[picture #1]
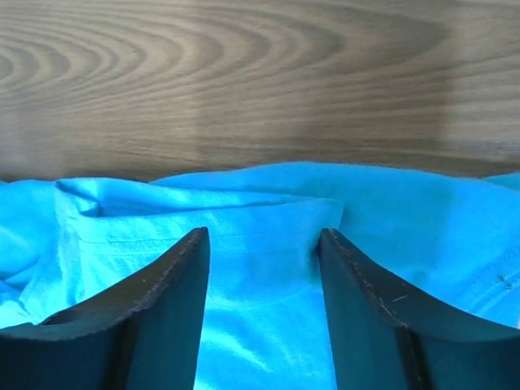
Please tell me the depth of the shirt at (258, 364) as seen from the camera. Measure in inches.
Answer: approx. 7.1 inches
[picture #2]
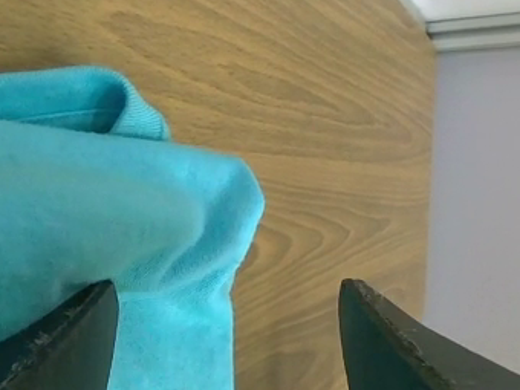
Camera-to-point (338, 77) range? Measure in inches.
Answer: approx. 14.0 inches
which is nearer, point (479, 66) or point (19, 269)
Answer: point (19, 269)
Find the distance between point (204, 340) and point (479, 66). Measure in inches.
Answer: approx. 21.7 inches
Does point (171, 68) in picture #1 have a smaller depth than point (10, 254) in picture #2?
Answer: no
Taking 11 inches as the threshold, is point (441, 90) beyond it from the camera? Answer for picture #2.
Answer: yes
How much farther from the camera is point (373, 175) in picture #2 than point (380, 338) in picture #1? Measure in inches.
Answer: 13.9 inches
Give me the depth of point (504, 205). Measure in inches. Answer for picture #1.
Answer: approx. 5.3 inches
